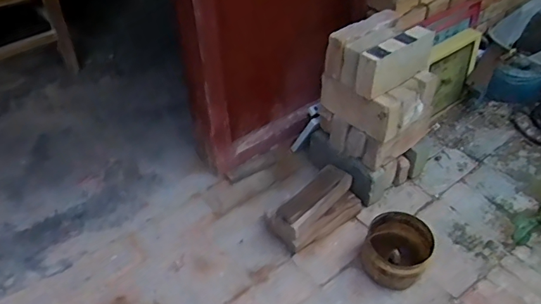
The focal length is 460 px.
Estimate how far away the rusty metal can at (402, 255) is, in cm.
115.5
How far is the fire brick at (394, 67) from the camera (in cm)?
115.6
